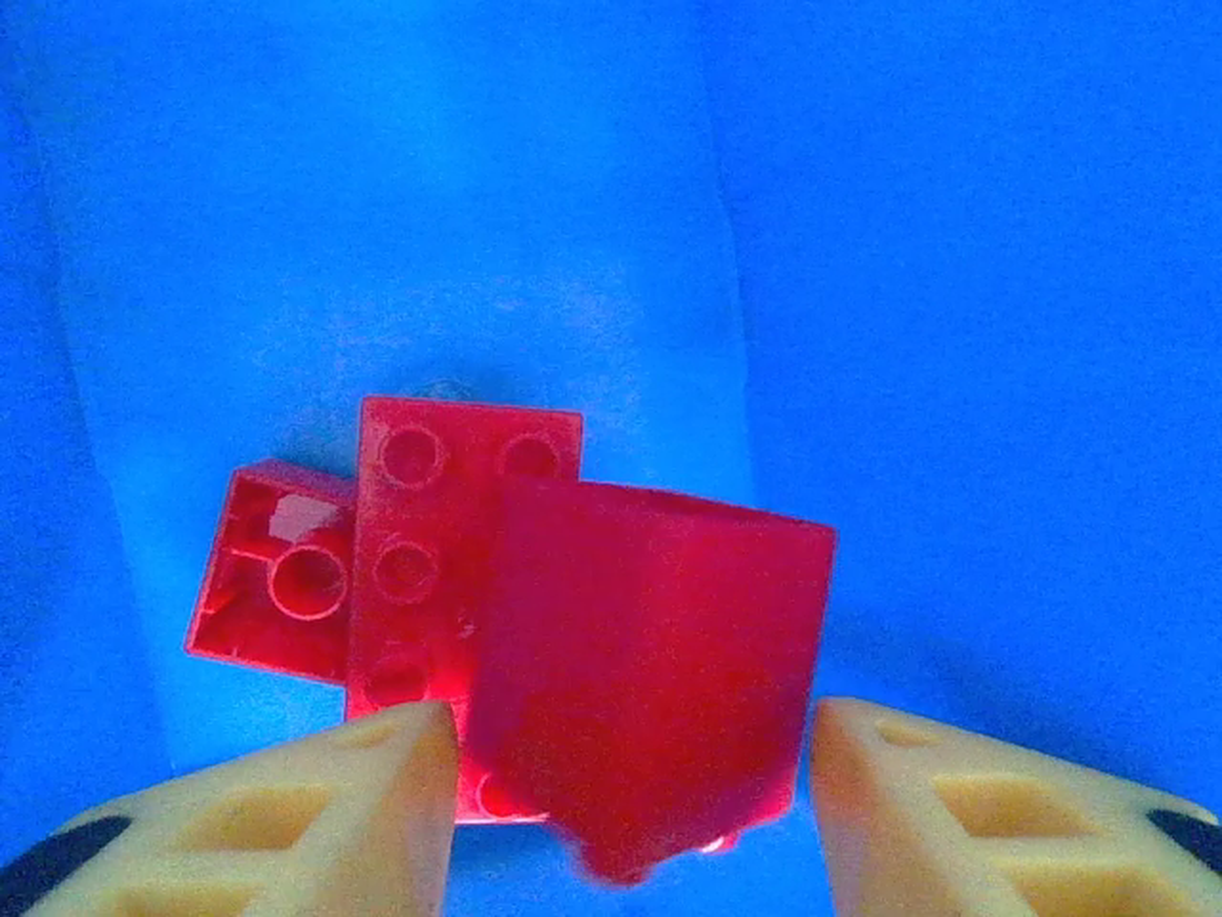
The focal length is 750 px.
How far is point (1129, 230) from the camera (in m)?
0.069
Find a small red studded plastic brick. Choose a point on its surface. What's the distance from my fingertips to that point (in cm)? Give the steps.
Where the fingertips would meet: at (630, 741), depth ≈ 9.3 cm
Small red studded plastic brick: at (646, 648), depth ≈ 7.6 cm
Ahead = object depth - fingertip depth = 7.6 - 9.3 = -1.7 cm
Right of the fingertips ≈ 0.1 cm
Down from the fingertips ≈ -1.6 cm
Total distance = √(ahead² + right² + down²) = √((-1.7)² + 0.1² + (-1.6)²) = 2.3 cm
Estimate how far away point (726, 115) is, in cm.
14.9
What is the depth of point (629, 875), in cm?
7.7
